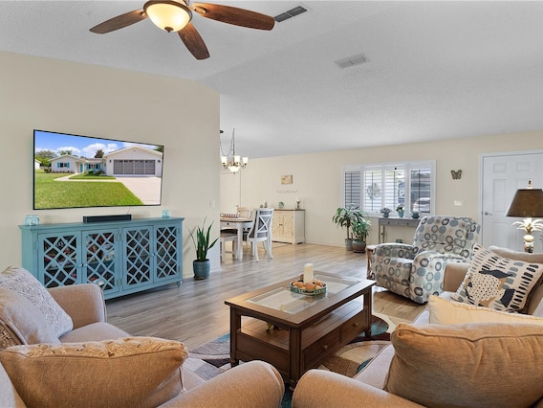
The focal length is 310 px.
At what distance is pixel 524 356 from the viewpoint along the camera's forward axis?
784 millimetres

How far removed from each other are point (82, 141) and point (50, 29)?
1.13 metres

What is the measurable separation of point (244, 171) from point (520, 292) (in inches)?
336

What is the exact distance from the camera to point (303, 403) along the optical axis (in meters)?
1.04

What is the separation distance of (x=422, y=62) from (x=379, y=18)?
1061 millimetres

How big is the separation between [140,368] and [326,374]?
62 cm

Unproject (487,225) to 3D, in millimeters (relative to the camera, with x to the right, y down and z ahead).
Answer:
(4051, 404, 5762)

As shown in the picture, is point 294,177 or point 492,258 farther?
point 294,177

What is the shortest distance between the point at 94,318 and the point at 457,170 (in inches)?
253

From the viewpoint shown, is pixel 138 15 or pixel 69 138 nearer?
pixel 138 15

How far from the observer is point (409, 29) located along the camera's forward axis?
2910mm

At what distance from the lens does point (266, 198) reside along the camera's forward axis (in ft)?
30.4

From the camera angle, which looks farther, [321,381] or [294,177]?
[294,177]

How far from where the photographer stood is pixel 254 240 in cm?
586

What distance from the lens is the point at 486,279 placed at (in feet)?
6.38

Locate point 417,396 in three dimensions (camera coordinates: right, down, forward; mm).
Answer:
(427, 563, 905)

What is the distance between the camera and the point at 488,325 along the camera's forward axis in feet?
2.81

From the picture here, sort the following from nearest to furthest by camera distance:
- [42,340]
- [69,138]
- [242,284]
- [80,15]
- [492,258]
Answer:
[42,340] < [492,258] < [80,15] < [69,138] < [242,284]

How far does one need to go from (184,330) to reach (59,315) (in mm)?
1358

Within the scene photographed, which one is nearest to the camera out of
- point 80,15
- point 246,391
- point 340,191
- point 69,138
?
point 246,391

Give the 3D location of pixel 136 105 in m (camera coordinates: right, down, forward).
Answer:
(-1.70, -1.24, 4.04)

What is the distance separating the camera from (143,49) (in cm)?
338

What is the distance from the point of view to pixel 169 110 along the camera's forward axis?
4.34 metres
